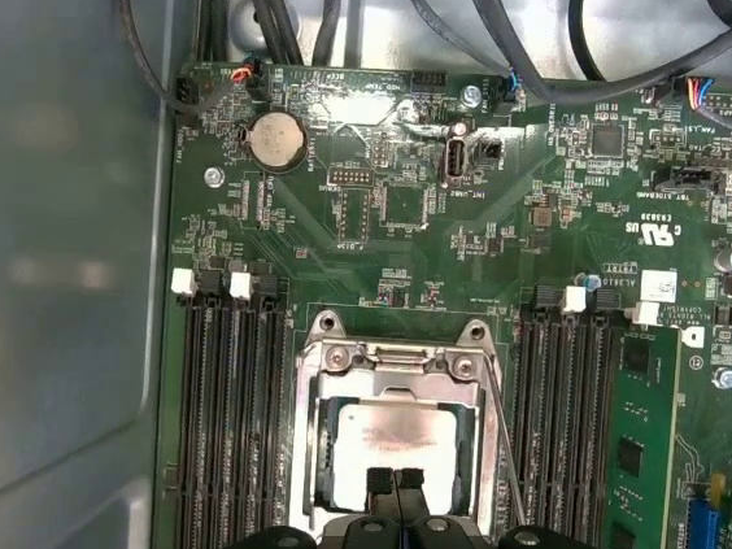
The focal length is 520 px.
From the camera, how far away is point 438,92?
0.19 m

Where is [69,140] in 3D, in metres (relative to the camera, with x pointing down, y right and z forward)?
(-0.035, -0.078, 0.136)

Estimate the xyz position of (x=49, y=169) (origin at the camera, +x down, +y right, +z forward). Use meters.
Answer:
(-0.026, -0.079, 0.128)

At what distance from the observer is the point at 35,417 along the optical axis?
0.13 metres

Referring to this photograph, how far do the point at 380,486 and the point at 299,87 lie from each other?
5.64 inches

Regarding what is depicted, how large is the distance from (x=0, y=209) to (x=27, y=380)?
1.66 inches

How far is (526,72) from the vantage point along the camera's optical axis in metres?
0.17

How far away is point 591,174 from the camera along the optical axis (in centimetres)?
19.2

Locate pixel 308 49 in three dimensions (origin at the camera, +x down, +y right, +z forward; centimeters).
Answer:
(-9.1, -2.3, 21.2)

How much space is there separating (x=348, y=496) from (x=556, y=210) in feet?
0.42

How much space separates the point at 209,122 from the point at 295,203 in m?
0.04

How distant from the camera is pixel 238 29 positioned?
0.21m

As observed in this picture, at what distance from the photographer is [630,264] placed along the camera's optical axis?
19.0 centimetres

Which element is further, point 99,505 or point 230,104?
point 230,104

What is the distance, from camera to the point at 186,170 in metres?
0.20

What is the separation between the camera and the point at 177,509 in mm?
190

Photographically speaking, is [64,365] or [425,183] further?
[425,183]

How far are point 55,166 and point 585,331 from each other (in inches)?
6.87

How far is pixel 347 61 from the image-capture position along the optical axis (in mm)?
210

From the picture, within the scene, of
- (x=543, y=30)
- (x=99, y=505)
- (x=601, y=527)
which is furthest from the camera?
(x=543, y=30)

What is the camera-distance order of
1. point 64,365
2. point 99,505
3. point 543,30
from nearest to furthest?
point 64,365 → point 99,505 → point 543,30

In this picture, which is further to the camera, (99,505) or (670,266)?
(670,266)

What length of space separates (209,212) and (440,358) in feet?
0.33
